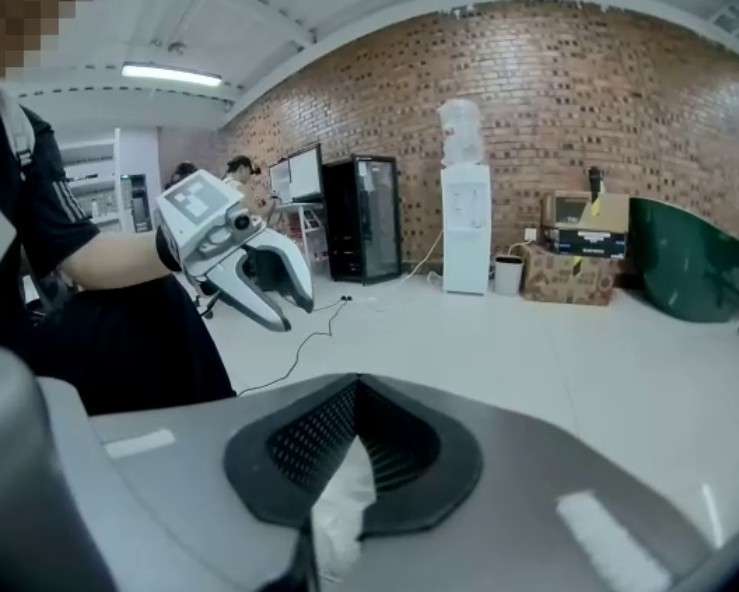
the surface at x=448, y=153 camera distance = 1.16m.
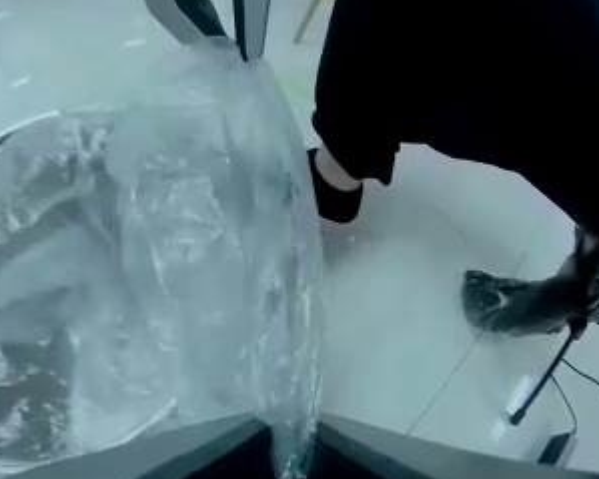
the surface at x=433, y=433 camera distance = 0.40m.
